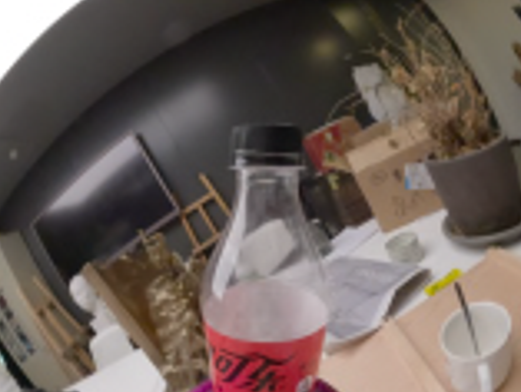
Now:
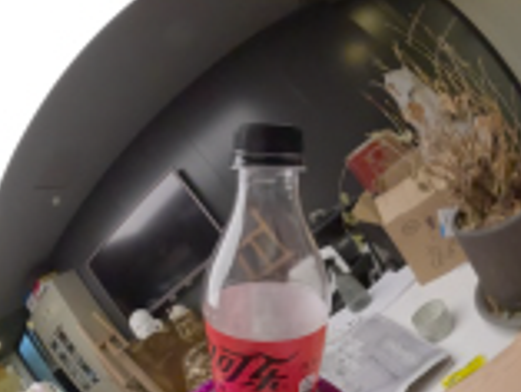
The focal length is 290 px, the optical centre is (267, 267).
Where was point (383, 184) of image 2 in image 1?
[350, 144]
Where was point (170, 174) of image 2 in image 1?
[128, 137]
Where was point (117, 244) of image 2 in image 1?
[64, 207]
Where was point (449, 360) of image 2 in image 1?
[427, 273]
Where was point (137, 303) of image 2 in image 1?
[77, 269]
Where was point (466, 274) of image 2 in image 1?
[428, 221]
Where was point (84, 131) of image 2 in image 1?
[56, 84]
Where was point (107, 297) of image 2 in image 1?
[49, 261]
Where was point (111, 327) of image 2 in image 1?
[50, 293]
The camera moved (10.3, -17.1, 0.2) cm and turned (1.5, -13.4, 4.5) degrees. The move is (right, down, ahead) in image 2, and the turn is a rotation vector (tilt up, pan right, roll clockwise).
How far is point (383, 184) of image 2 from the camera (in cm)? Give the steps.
Match in image 1: (350, 144)
Lens distortion: too large to triangulate
Depth by eye: about 85.8 cm
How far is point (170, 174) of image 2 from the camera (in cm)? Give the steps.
Match in image 1: (128, 137)
Lens distortion: too large to triangulate
Depth by eye: about 245.2 cm
